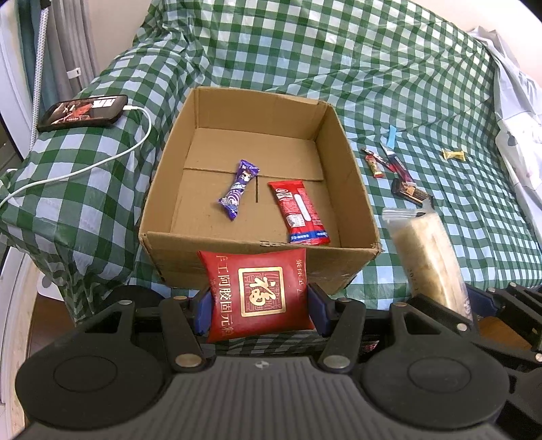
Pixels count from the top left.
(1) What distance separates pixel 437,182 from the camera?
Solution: Somewhere near 0.560 m.
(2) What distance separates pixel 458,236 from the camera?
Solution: Somewhere near 0.457 m.
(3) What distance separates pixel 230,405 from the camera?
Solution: Somewhere near 0.043 m.
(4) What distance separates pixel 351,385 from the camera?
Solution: Somewhere near 0.049 m.
